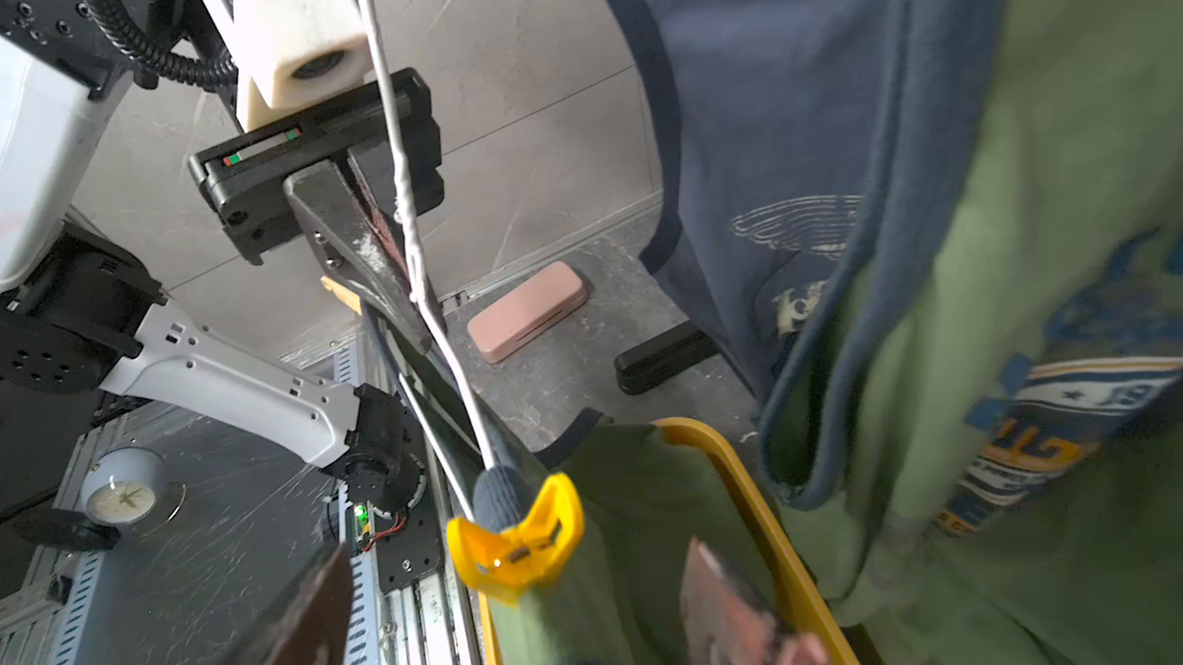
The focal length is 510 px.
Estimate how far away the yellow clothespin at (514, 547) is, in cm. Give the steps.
Real size ≈ 3.0 cm
Edge pixels: (458, 573), (584, 516)
Size in pixels = √((584 - 458)² + (573 - 516)²) = 138 px
Depth = focal length × real size / size in pixels = 510 × 3.0 / 138 = 11.1 cm
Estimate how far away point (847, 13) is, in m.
0.22
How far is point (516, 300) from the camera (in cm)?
70.6
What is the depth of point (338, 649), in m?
0.08
